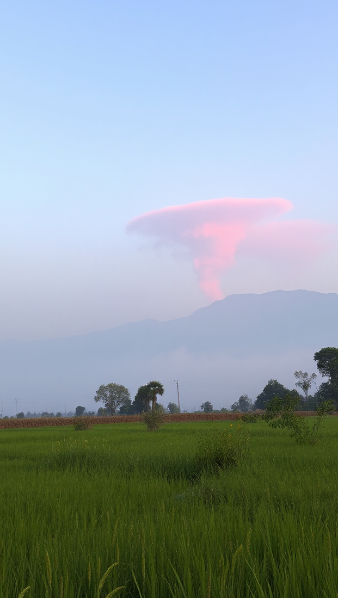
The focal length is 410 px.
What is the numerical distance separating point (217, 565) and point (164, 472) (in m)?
7.59

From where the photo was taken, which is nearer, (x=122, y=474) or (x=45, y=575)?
(x=45, y=575)

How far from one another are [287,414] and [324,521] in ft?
37.9

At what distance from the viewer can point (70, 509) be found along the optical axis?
5.33m

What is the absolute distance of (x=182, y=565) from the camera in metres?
2.83

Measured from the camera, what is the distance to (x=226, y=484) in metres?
6.88

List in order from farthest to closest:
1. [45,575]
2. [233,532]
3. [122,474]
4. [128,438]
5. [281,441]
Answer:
[128,438], [281,441], [122,474], [233,532], [45,575]

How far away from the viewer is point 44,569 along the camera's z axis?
9.18 feet

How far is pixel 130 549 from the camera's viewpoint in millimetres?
3011

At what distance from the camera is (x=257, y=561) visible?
9.14 ft

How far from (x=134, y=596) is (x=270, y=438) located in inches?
663

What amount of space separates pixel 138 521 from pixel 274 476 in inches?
153

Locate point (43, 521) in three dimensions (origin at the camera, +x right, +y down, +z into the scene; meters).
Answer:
(-1.33, 2.37, 4.51)

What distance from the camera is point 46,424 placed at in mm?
56240

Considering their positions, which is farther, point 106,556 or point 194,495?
point 194,495

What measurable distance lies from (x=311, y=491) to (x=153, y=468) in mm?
4575

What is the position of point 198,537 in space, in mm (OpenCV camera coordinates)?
(237, 1923, 3383)

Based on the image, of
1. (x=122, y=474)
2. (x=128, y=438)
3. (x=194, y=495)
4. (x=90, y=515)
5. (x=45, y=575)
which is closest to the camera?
(x=45, y=575)

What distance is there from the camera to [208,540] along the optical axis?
10.2 feet

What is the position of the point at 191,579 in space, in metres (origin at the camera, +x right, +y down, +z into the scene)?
(0.12, 1.53, 2.31)

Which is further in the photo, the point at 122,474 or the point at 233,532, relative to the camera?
the point at 122,474

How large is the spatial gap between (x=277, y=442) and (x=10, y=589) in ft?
48.3

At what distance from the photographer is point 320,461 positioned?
382 inches
